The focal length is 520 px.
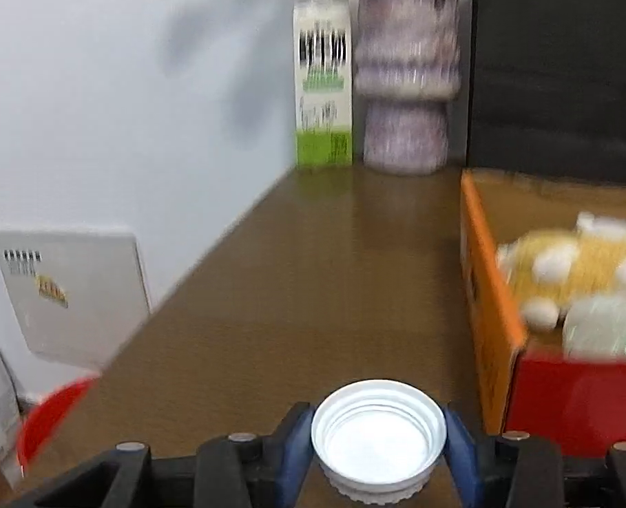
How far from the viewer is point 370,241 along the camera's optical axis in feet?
1.453

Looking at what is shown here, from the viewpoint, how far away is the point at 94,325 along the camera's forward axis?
1.041 metres

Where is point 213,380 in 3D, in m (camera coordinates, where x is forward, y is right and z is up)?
(0.280, -0.057, -0.070)

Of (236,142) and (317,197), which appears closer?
(317,197)

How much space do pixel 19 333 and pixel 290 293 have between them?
1085 millimetres

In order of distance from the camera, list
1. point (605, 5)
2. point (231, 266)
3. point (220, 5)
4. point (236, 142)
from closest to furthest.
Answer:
point (231, 266) < point (605, 5) < point (220, 5) < point (236, 142)

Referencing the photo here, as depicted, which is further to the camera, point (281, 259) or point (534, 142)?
point (534, 142)

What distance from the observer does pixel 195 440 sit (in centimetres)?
23.8

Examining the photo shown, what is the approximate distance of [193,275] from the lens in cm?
40.0

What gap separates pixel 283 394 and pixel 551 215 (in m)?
0.242

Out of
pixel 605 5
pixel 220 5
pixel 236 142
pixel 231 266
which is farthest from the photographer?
pixel 236 142

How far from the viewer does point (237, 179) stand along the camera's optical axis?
2.698 feet

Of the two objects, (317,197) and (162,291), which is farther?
(162,291)

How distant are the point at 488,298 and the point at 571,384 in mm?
64

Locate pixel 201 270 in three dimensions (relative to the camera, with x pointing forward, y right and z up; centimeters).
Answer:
(40.9, -9.0, -1.3)

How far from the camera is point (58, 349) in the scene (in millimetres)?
1113

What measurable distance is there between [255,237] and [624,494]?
0.411 m

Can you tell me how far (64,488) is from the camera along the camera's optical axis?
0.080 m

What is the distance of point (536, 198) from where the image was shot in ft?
1.181

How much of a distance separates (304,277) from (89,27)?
2.259ft

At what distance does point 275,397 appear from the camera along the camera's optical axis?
10.42 inches

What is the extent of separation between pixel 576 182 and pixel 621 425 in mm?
477

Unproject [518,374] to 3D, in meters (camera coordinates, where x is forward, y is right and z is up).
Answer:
(0.166, 0.071, -0.042)
